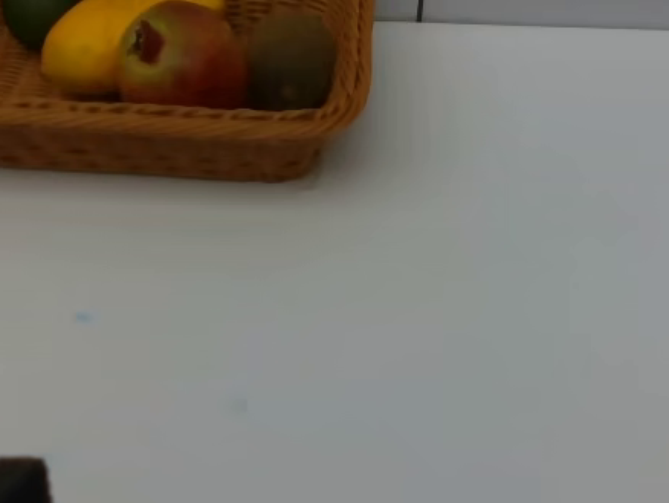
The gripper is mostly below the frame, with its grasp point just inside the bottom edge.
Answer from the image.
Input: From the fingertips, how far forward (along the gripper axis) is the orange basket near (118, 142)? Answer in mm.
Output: About 411 mm.
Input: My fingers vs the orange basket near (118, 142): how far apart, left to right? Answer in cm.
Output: 13.1 cm left.
